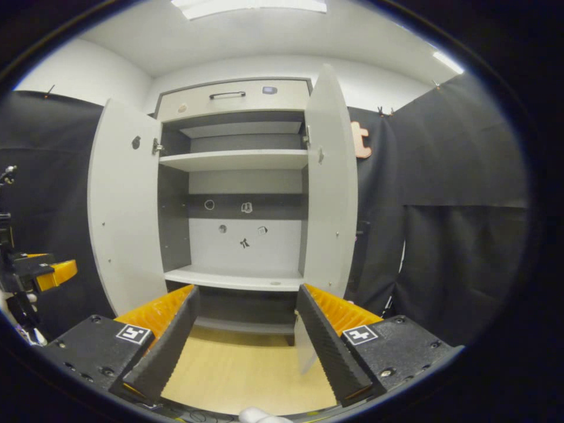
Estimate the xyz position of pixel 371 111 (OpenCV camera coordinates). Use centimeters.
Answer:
(29.1, -33.8, 45.2)

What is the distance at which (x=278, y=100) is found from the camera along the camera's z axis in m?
0.210

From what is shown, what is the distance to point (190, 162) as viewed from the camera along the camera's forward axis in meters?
0.249

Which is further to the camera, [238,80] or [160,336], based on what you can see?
[238,80]

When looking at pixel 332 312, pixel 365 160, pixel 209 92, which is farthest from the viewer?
pixel 365 160

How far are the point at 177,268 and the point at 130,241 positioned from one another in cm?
13.8

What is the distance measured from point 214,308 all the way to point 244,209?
0.220 m

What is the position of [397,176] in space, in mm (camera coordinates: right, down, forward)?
(330, -110, 449)

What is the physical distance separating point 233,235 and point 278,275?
0.121 metres

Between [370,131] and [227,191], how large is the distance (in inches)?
16.91

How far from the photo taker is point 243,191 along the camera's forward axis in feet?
1.114

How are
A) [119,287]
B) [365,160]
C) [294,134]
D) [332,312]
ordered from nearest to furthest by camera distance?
[332,312] → [119,287] → [294,134] → [365,160]

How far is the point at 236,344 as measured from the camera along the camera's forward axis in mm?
252

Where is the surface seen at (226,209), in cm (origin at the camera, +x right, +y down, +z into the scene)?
(-10.4, -0.5, 34.1)

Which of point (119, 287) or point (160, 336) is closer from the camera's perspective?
point (160, 336)

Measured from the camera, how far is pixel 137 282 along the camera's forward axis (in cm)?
17.2

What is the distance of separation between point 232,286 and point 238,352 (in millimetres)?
159

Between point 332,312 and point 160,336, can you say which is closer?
point 160,336

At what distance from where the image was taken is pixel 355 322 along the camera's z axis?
0.079 m

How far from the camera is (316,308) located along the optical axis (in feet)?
0.329

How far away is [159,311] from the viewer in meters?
0.079

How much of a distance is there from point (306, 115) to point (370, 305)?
57.4cm

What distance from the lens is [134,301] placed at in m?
0.158
